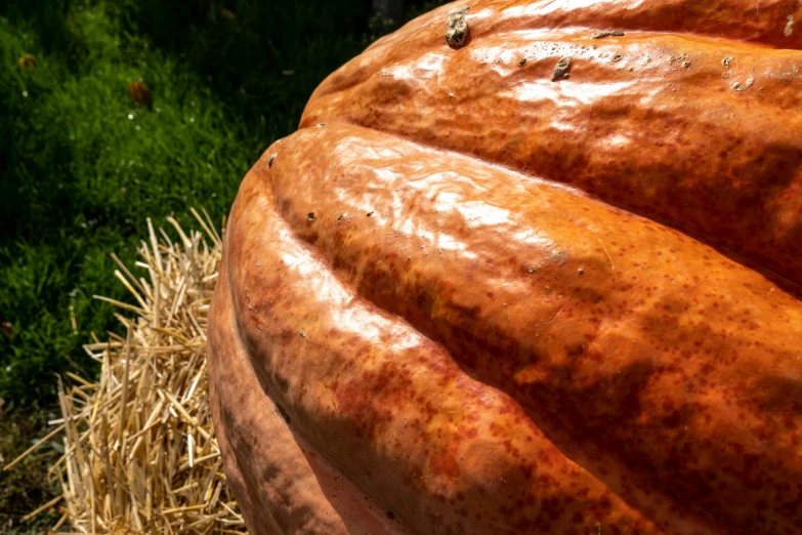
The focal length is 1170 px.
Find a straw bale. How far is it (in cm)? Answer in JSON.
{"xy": [150, 404], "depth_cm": 135.4}
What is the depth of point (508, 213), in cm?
92.2
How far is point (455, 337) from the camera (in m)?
0.914
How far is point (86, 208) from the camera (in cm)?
181.3
